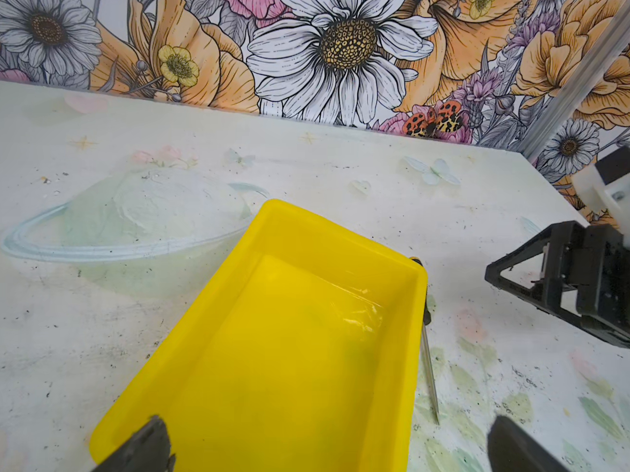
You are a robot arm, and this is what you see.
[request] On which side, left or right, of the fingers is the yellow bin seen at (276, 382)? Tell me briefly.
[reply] Going by the photo, left.
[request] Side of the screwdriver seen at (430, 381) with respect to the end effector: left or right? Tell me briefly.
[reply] Right.
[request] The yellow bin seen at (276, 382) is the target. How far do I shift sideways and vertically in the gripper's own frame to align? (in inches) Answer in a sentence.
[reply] In gripper coordinates, pointing the fingers straight at the yellow bin seen at (276, 382) calls for a shift of 1.8 inches left and 5.4 inches down.
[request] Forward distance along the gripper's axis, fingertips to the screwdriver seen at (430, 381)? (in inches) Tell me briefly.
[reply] Around 7.3 inches to go.
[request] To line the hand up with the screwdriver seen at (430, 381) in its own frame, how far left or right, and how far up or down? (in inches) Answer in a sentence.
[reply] It's 4.2 inches right and 6.9 inches down in the gripper's frame.
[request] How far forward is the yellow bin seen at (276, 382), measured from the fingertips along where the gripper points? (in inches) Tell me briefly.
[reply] 5.9 inches more.
